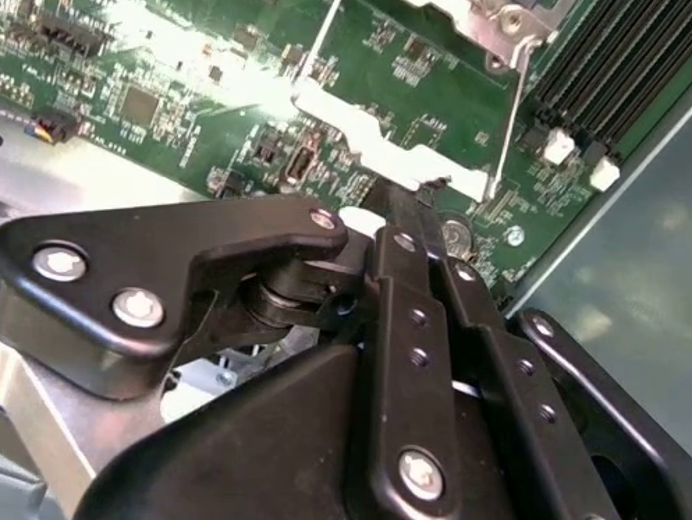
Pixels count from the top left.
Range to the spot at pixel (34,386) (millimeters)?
69

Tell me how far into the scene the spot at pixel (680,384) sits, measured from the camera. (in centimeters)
14.6

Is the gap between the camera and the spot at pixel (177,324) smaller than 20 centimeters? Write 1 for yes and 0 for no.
1

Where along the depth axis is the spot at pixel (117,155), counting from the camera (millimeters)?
202

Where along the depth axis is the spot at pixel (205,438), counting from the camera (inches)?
2.5

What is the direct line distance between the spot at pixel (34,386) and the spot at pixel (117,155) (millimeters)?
150

